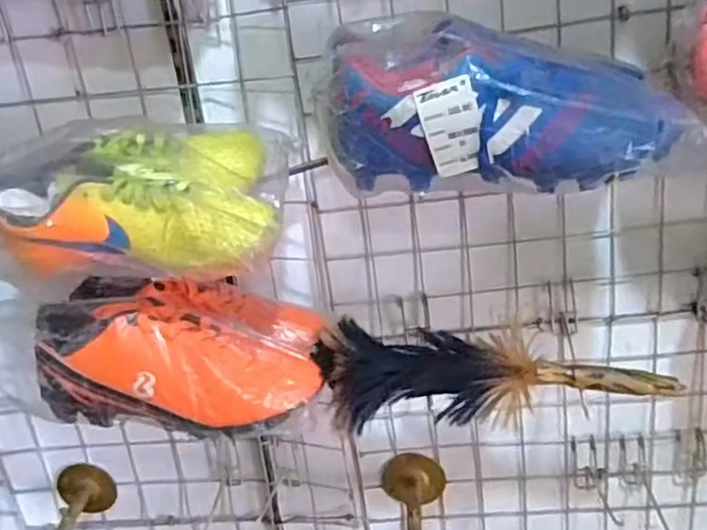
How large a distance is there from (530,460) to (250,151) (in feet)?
1.615

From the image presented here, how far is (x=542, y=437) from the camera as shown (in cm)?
77.8

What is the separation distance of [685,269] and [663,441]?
215mm

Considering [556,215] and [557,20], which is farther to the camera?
[556,215]

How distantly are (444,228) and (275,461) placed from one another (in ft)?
1.157

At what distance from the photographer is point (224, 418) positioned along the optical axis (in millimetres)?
542

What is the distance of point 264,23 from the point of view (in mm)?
626

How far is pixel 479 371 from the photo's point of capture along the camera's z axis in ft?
1.889

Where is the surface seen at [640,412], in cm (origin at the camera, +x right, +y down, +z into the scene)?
(32.8, 16.9, 75.4)

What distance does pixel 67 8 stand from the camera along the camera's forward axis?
0.626 metres

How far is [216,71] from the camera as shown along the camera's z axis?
64.4 centimetres

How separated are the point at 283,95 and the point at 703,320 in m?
0.504

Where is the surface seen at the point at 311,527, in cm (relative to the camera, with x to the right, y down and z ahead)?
(-5.3, 33.4, 83.9)

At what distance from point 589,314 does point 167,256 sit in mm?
450

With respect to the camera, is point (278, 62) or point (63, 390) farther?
point (278, 62)

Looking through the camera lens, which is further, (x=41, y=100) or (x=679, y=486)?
(x=679, y=486)

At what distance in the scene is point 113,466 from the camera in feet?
2.696

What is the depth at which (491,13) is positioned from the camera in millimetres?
610

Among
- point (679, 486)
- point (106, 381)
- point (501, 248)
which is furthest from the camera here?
point (679, 486)

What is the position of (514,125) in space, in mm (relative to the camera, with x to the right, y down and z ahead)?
(113, -97, 461)

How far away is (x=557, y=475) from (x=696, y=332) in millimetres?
233

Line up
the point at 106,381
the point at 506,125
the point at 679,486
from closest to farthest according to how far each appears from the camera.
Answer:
the point at 506,125 → the point at 106,381 → the point at 679,486

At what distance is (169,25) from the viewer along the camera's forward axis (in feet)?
2.046
